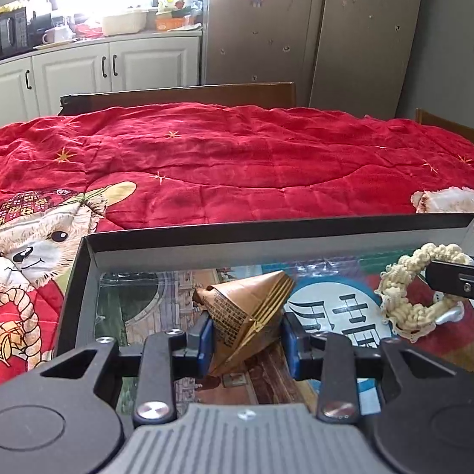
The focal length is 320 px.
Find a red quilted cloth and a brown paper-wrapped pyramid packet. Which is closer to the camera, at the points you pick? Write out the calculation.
Red quilted cloth: at (1, 222), depth ≈ 22.9 cm
Brown paper-wrapped pyramid packet: at (245, 309), depth ≈ 13.5 cm
Comparison: 13.5 < 22.9
Closer: brown paper-wrapped pyramid packet
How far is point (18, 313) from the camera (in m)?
0.17
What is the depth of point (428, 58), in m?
1.09
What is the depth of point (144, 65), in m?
1.34
